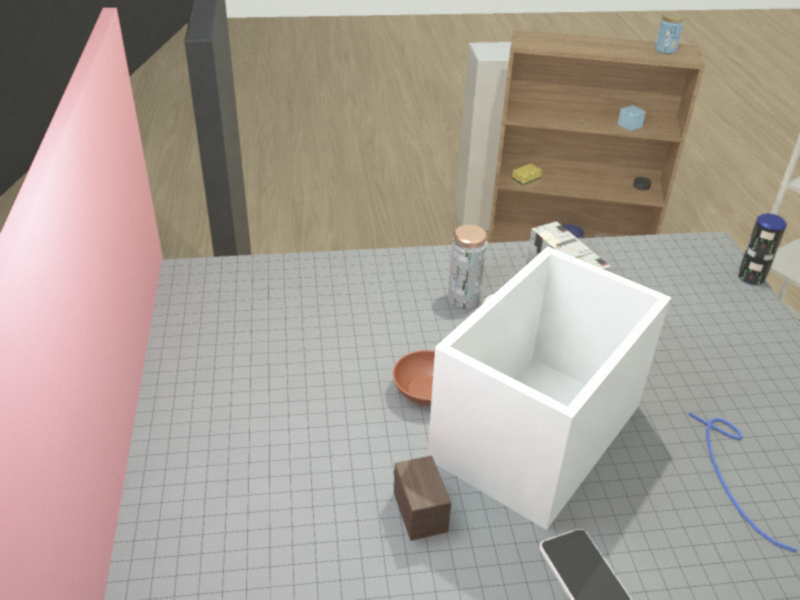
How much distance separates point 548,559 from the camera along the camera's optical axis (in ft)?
3.494

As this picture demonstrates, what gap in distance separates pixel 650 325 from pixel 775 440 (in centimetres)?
31.7

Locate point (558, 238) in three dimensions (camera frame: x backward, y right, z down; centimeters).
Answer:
(-150.1, 29.2, -11.3)

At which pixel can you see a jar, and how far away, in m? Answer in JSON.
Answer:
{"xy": [467, 266], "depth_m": 1.417}

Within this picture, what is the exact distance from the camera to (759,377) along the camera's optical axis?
4.468 feet

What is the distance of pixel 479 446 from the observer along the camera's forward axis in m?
1.111

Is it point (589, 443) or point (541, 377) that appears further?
point (541, 377)

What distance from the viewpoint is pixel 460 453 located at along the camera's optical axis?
114.6cm

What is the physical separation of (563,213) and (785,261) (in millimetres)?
810

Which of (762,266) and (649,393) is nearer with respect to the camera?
(649,393)

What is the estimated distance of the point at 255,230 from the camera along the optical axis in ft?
11.041

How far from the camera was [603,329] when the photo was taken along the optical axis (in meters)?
1.253

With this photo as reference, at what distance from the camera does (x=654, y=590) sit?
1042 mm

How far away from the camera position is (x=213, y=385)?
1.310 meters

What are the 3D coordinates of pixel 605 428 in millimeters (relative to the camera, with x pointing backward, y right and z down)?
(-1160, 292, 183)

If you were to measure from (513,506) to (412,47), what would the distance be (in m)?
4.278

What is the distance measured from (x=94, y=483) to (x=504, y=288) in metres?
0.602

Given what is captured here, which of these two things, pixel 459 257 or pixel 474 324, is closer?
pixel 474 324
